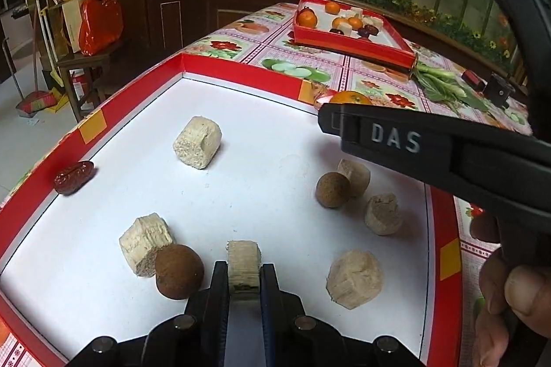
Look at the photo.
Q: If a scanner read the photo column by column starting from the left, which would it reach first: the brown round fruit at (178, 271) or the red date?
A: the red date
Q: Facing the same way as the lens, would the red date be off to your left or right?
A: left
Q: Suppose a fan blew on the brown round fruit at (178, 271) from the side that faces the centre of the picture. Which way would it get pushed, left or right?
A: left
